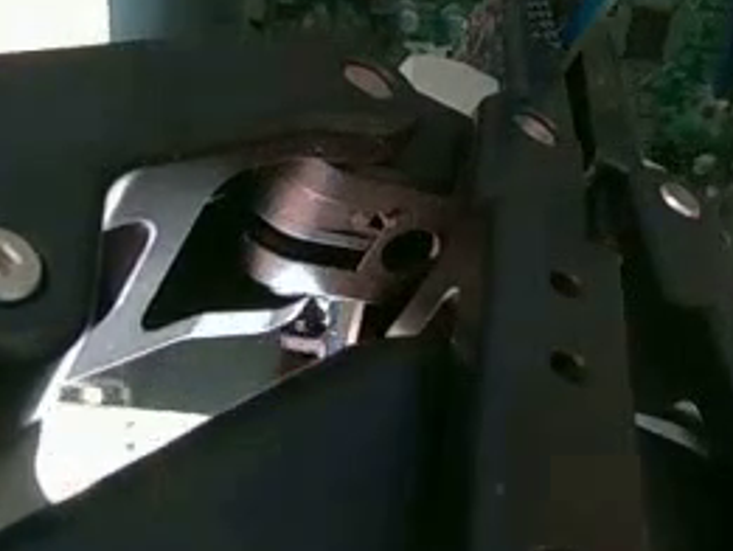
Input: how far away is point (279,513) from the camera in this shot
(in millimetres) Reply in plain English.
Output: Point (279,513) appears at a camera distance of 75 millimetres.
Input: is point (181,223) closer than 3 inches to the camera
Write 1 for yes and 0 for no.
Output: 0
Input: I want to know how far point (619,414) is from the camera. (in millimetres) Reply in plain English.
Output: The distance from the camera to point (619,414) is 84 millimetres.
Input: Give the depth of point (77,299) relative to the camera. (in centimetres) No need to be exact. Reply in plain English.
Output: Point (77,299) has a depth from the camera of 8 centimetres.
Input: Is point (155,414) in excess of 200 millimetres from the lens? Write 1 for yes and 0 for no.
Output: 1
